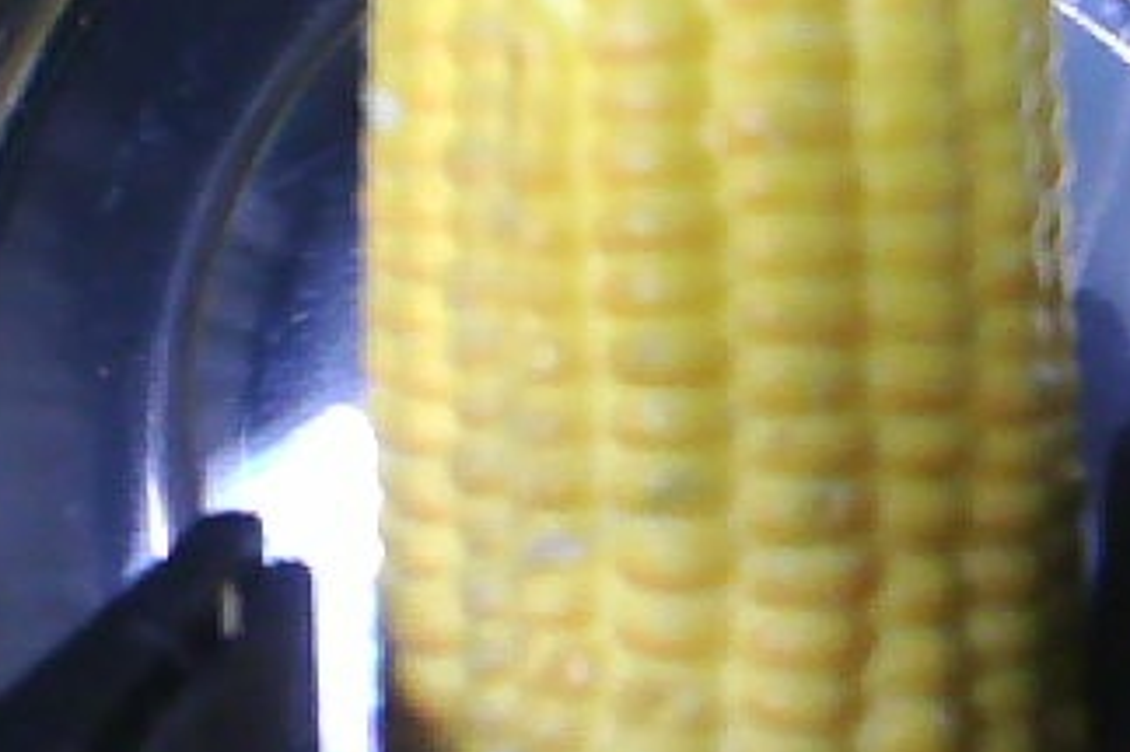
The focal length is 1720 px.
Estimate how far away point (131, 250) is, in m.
0.192
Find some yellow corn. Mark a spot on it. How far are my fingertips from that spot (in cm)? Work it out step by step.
Where the fingertips would meet: at (705, 624), depth ≈ 11.7 cm
Yellow corn: at (722, 323), depth ≈ 9.8 cm
Forward = object depth - fingertip depth = 9.8 - 11.7 = -1.9 cm
Right of the fingertips ≈ 0.0 cm
Down from the fingertips ≈ -2.2 cm
Straight-line distance = √(forward² + right² + down²) = √((-1.9)² + 0.0² + (-2.2)²) = 2.9 cm
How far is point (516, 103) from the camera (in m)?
0.102
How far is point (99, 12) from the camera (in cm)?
19.0
